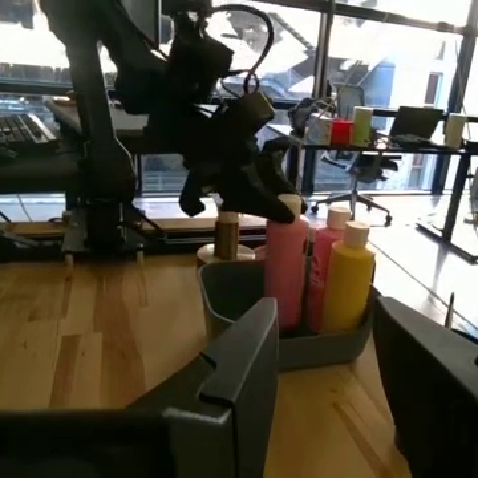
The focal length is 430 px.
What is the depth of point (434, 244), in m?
3.283
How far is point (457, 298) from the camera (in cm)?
251.9
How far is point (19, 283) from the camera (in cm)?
60.0
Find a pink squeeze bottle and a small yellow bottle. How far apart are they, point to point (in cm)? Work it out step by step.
Pink squeeze bottle: pixel (286, 234), depth: about 49.8 cm
Small yellow bottle: pixel (347, 280), depth: about 47.1 cm
Offset across the image: about 8.4 cm
Depth offset = 49.8 - 47.1 = 2.7 cm
Total distance = sqrt(offset across the image^2 + depth offset^2) = sqrt(8.4^2 + 2.7^2) = 8.8 cm
